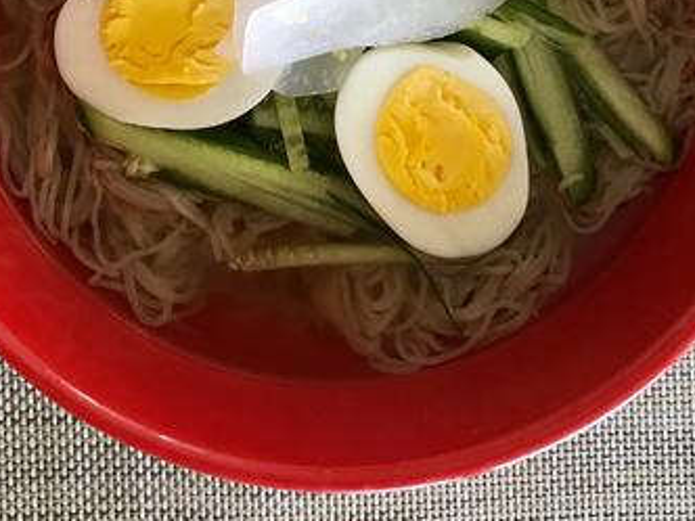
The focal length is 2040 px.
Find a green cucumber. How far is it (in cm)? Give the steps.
Pixel: (239, 174)
Edge pixels: (82, 120), (379, 224)
Size in pixels = sqrt((379 - 82)^2 + (224 - 120)^2) = 315 px
Real size: about 8.1 cm
Distance from the camera = focal length * real size / size in pixels = 2040 * 8.1 / 315 = 52.5 cm
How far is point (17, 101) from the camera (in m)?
0.53
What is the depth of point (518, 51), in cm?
52.5
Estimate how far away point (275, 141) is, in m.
0.53
